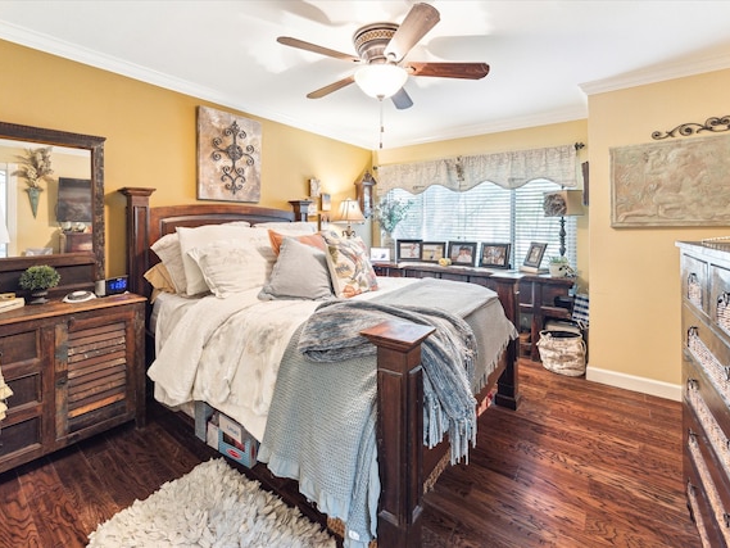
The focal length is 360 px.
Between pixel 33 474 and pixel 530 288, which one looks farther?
pixel 530 288

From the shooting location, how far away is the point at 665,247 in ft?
9.11

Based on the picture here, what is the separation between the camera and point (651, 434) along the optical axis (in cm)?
228

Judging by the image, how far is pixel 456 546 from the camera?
4.80ft

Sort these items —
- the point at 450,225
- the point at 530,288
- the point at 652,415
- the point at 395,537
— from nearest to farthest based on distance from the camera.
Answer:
the point at 395,537, the point at 652,415, the point at 530,288, the point at 450,225

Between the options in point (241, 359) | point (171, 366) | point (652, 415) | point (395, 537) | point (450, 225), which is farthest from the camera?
point (450, 225)

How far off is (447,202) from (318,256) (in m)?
2.64

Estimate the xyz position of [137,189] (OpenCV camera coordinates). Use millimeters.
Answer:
(-1605, -598, 2528)

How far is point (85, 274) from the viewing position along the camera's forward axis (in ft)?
7.94

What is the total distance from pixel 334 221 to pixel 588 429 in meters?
3.15

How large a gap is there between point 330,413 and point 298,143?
11.0 feet

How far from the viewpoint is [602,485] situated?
182 cm

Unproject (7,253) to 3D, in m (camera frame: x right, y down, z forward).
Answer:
(-2.10, -0.12, 2.09)

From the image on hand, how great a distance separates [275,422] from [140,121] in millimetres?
2510

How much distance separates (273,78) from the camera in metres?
2.83

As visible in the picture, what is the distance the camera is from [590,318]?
3.17m

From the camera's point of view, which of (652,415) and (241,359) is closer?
(241,359)

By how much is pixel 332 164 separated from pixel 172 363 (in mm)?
3101

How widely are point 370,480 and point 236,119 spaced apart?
124 inches

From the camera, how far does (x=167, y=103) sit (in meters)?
2.83

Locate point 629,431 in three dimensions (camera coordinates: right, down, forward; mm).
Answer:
(1686, 1007, 2315)

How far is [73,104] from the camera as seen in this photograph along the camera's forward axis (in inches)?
92.9

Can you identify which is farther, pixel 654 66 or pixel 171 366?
pixel 654 66
